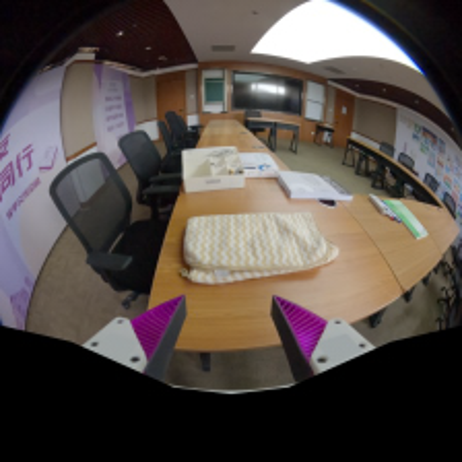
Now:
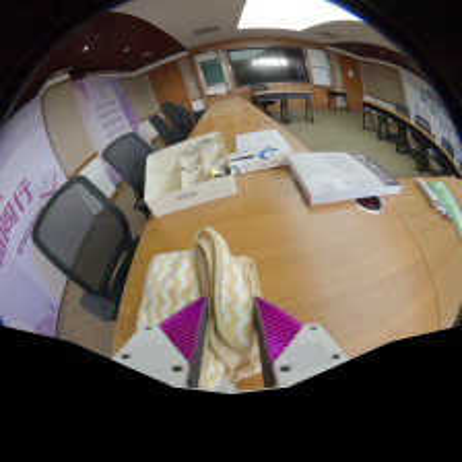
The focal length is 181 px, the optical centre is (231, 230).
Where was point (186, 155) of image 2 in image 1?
[213, 156]
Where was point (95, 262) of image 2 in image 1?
[101, 231]
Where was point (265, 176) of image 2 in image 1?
[261, 181]
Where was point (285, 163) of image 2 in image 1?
[275, 176]
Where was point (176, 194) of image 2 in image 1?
[206, 179]
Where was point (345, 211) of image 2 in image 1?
[311, 204]
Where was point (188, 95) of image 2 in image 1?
[186, 108]
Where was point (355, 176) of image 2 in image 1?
[320, 187]
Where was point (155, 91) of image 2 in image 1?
[157, 97]
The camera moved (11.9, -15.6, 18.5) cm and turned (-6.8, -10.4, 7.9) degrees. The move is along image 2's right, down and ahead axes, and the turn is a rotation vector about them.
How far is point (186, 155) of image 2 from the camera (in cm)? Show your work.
In image 1: (213, 156)
Lens distortion: too large to triangulate
Estimated depth ~ 43.1 cm
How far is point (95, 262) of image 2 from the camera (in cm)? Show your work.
In image 1: (101, 231)
Lens distortion: too large to triangulate
Estimated depth ~ 65.1 cm
